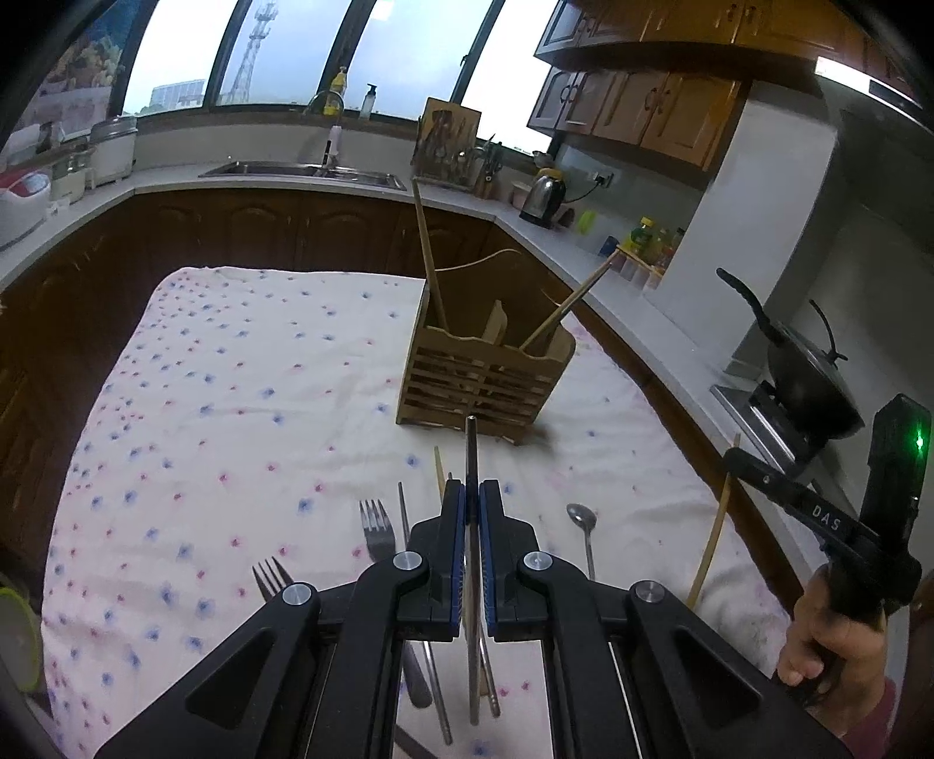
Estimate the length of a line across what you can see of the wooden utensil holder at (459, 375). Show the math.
Actual size ≈ 15.0 cm
Edges: (413, 327), (569, 361)
Size in the image = √((569 − 413)² + (361 − 327)²) = 160 px
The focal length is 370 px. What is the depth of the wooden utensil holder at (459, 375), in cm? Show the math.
Depth = focal length × actual size ÷ size in the image = 370 × 15.0 ÷ 160 = 34.7 cm
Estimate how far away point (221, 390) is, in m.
0.342
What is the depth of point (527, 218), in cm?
151.0
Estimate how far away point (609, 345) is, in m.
0.775
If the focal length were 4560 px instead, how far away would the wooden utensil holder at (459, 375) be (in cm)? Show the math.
Depth = focal length × actual size ÷ size in the image = 4560 × 15.0 ÷ 160 = 427.5 cm
